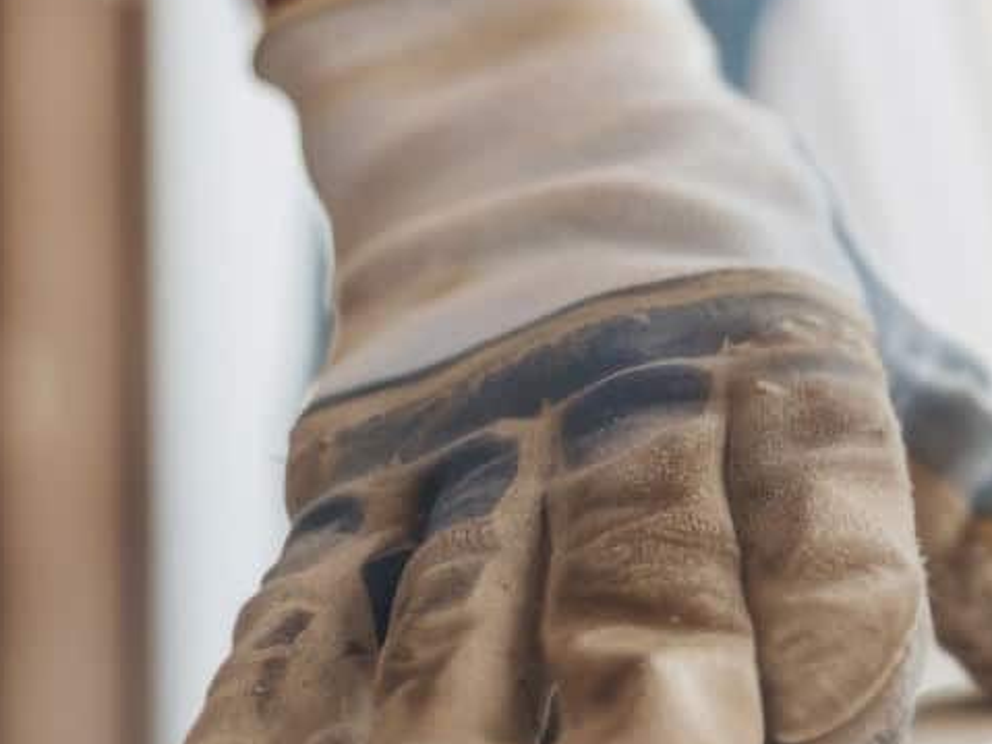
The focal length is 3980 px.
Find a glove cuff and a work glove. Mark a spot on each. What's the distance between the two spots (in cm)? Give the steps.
Glove cuff: pixel (529, 139), depth ≈ 75.5 cm
Work glove: pixel (614, 436), depth ≈ 70.8 cm
Offset across the image ≈ 5.5 cm
Depth offset = 75.5 - 70.8 = 4.7 cm
Distance = √(offset across the image² + depth offset²) = √(5.5² + 4.7²) = 7.2 cm
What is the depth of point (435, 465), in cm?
72.0
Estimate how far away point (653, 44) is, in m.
0.766
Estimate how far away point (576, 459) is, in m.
0.709
